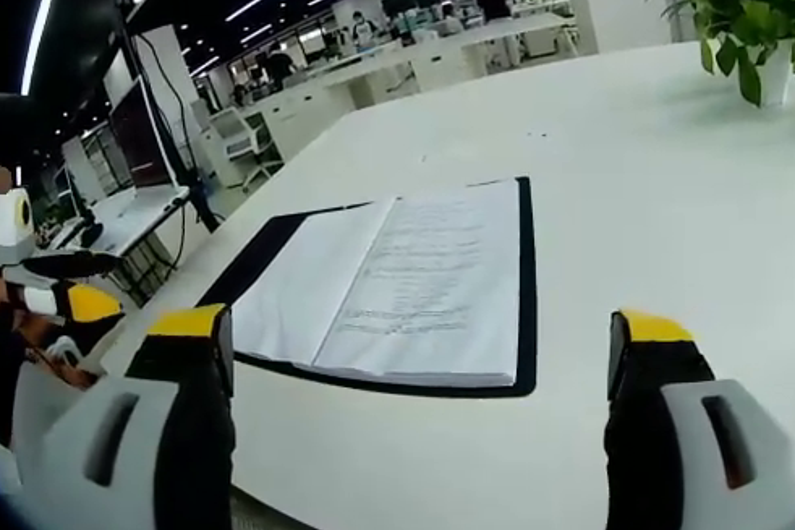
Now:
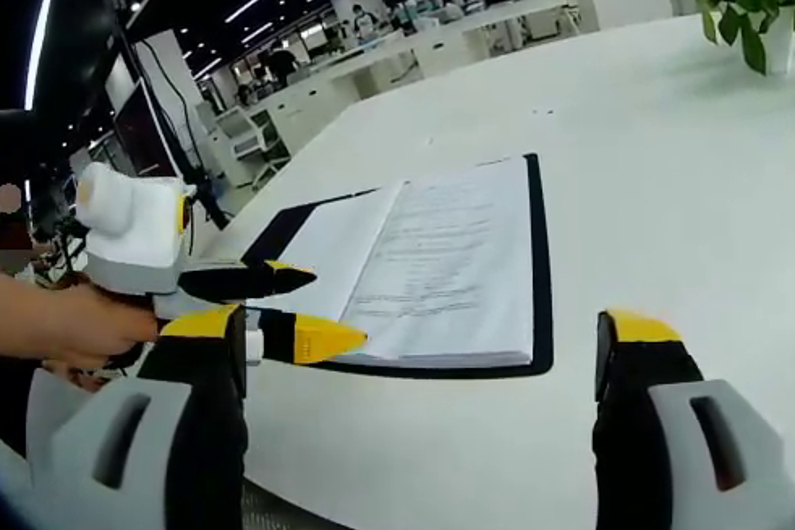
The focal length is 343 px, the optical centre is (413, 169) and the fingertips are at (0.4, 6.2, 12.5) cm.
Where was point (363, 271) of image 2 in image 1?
[352, 286]
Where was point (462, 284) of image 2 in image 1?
[450, 304]
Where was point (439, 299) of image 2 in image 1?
[427, 318]
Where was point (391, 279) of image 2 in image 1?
[379, 296]
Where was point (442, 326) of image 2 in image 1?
[429, 345]
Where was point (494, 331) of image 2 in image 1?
[480, 353]
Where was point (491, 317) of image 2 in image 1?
[477, 339]
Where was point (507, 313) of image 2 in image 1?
[493, 336]
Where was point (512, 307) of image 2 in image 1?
[498, 330]
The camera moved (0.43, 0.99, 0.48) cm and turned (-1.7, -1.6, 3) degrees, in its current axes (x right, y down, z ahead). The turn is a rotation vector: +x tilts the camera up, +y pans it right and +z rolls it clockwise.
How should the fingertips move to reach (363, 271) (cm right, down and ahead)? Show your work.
Same point in image 1: (352, 286)
Lens distortion: small
Without the rotation = (352, 286) rotated by (1.7, 1.6, -3) degrees = (368, 277)
Parallax in y = 277 - 271 = 6 px, too small to triangulate
Estimated depth ≈ 36.8 cm
Right of the camera ≈ -5.6 cm
Down from the camera ≈ 11.4 cm
From the fingertips = (right, down, depth) - fingertips = (-5.6, 11.4, 36.8) - (0.4, 6.2, 12.5) = (-6.0, 5.2, 24.3) cm
If I closed now, would that point be between the fingertips? no
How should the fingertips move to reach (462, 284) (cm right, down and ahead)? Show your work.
Same point in image 1: (450, 304)
Lens distortion: small
Without the rotation = (450, 304) rotated by (1.7, 1.6, -3) degrees = (466, 291)
Parallax in y = 291 - 284 = 7 px, too small to triangulate
Estimated depth ≈ 29.4 cm
Right of the camera ≈ 4.4 cm
Down from the camera ≈ 10.4 cm
From the fingertips = (right, down, depth) - fingertips = (4.4, 10.4, 29.4) - (0.4, 6.2, 12.5) = (4.0, 4.2, 16.9) cm
If I closed now, would that point be between the fingertips? no
